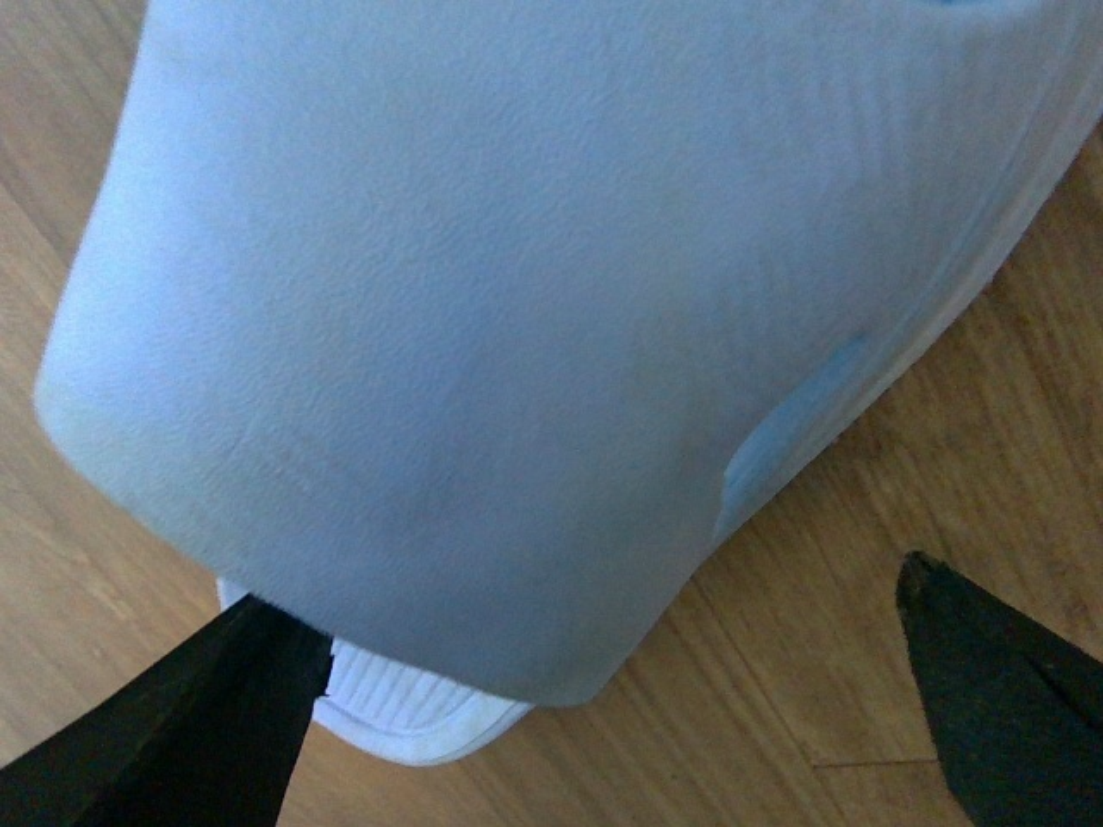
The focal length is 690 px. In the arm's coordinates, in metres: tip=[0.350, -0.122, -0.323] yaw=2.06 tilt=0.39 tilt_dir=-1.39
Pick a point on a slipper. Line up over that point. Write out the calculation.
Slipper: pixel (517, 312)
Spot straight below the gripper: (611, 567)
Gap right in the image ≈ -0.002 m
Gap up in the image ≈ 0.044 m
Image right, in the arm's axes = (cos(yaw), sin(yaw)) = (cos(2.06), sin(2.06)) = (-0.470, 0.883)
Image up, in the arm's axes = (-sin(yaw), cos(yaw)) = (-0.883, -0.470)
Move = gap right × image right + gap up × image up = -0.002 × (-0.470, 0.883) + 0.044 × (-0.883, -0.470) = (-0.038, -0.022) m
New position = tip + move = (0.350, -0.122) + (-0.038, -0.022) = (0.312, -0.144) m
Length of the move = √((-0.038)² + (-0.022)²) = 0.044 m
Lined up before moving (within 0.02 m)? 0.044 ≥ 0.02, so no
